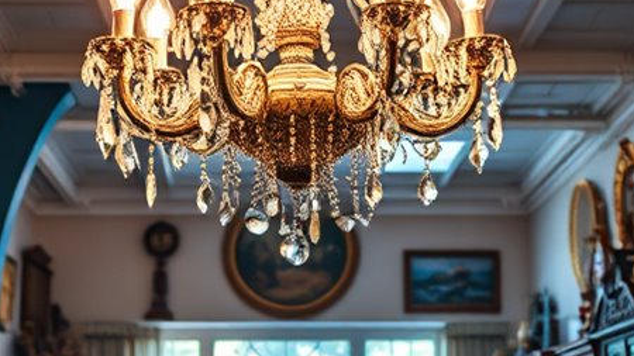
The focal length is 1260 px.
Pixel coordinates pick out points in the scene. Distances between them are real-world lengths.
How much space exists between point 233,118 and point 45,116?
392cm

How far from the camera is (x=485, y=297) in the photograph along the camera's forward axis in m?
11.1

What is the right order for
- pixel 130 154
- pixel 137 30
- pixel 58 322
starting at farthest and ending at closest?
pixel 58 322 → pixel 137 30 → pixel 130 154

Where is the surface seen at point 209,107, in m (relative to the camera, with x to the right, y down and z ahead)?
(-0.31, -0.20, 3.58)

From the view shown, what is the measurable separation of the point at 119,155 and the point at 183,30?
52 centimetres

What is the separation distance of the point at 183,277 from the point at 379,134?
735 cm

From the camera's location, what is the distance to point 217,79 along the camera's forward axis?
11.2 feet

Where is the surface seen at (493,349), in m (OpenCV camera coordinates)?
(1.54, 1.50, 10.94)

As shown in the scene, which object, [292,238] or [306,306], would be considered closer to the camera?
[292,238]

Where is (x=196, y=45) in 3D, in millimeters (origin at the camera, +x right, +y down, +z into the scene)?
(-363, -398, 3799)

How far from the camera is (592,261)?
8.31 meters

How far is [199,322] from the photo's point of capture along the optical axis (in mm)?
10837

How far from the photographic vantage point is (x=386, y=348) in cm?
1134

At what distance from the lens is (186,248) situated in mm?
10971

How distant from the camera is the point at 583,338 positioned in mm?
7320

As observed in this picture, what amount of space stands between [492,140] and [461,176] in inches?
285

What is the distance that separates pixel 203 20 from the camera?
327cm

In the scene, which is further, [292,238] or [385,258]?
[385,258]

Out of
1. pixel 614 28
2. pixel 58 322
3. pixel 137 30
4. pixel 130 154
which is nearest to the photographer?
pixel 130 154

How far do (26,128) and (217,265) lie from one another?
3.86m

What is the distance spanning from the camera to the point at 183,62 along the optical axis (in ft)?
25.7

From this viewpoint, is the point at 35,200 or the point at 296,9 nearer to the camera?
the point at 296,9

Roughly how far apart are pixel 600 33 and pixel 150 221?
16.5 ft
